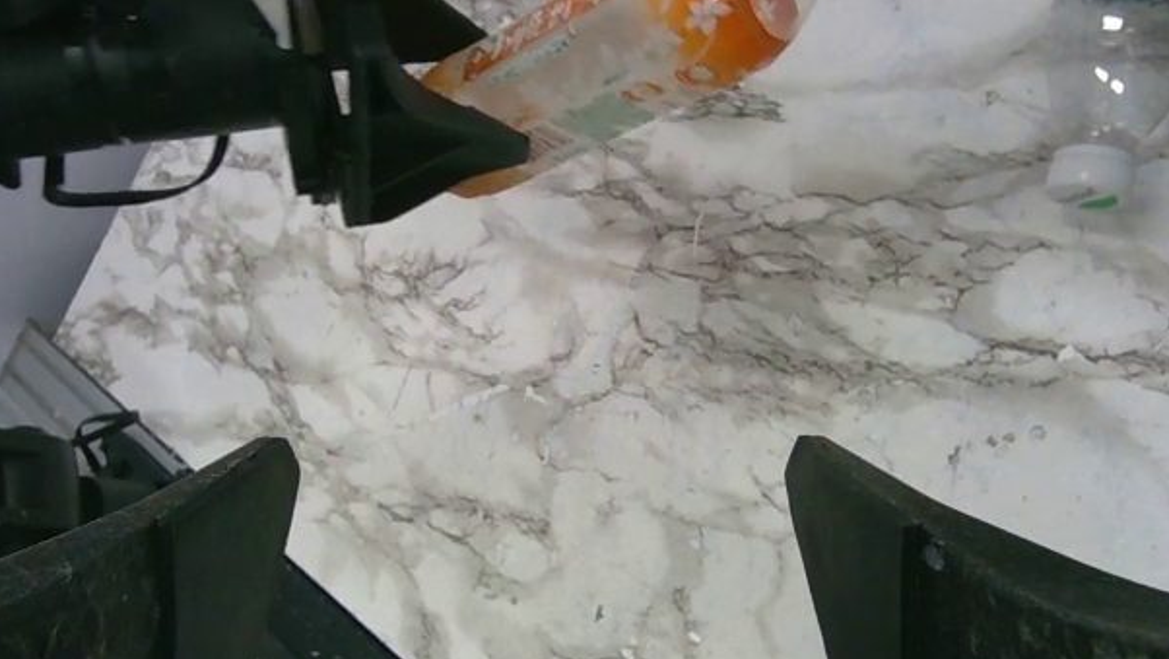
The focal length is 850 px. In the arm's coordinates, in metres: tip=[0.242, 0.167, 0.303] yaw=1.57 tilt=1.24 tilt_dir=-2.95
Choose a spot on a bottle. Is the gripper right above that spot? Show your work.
Bottle: at (680, 18)
Where the gripper would land: (859, 549)
Error right in the image ≈ -0.007 m
Error up in the image ≈ 0.169 m
Image right, in the arm's axes = (cos(yaw), sin(yaw)) = (cos(1.57), sin(1.57)) = (0.001, 1.000)
Image up, in the arm's axes = (-sin(yaw), cos(yaw)) = (-1.000, 0.001)
Move = error right × image right + error up × image up = -0.007 × (0.001, 1.000) + 0.169 × (-1.000, 0.001) = (-0.169, -0.007) m
New position = tip + move = (0.242, 0.167) + (-0.169, -0.007) = (0.073, 0.160) m
Length of the move = √((-0.169)² + (-0.007)²) = 0.169 m
Lined up (within 0.02 m)? 0.169 ≥ 0.02, so no
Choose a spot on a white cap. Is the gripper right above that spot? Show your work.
White cap: at (1092, 170)
Where the gripper would land: (859, 549)
Error right in the image ≈ 0.118 m
Error up in the image ≈ 0.143 m
Image right, in the arm's axes = (cos(yaw), sin(yaw)) = (cos(1.57), sin(1.57)) = (0.001, 1.000)
Image up, in the arm's axes = (-sin(yaw), cos(yaw)) = (-1.000, 0.001)
Move = error right × image right + error up × image up = 0.118 × (0.001, 1.000) + 0.143 × (-1.000, 0.001) = (-0.143, 0.118) m
New position = tip + move = (0.242, 0.167) + (-0.143, 0.118) = (0.099, 0.285) m
Length of the move = √((-0.143)² + 0.118²) = 0.185 m
Lined up (within 0.02 m)? 0.185 ≥ 0.02, so no
